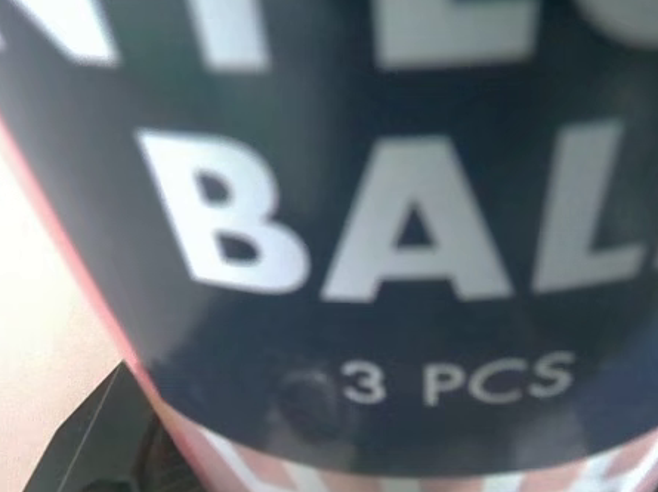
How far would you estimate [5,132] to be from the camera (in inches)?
1.93

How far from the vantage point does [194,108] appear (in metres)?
0.038

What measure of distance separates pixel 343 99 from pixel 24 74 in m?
0.023

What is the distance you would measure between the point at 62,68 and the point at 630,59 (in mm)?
36

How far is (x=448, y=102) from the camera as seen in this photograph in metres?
0.035

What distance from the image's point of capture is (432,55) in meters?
0.034

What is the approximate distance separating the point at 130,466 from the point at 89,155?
31 mm

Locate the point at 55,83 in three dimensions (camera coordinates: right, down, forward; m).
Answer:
(-0.019, -0.011, 0.041)

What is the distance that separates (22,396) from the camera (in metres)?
0.112

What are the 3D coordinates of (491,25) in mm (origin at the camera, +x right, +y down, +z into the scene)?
(9, -12, 33)

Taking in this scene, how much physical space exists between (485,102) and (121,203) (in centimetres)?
2.8

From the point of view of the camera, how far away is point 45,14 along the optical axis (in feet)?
0.126

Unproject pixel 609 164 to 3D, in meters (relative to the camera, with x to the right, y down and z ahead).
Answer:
(0.018, -0.005, 0.037)

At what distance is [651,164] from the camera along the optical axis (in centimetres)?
3.8

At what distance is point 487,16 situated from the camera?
33 mm

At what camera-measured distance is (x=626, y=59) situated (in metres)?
0.034
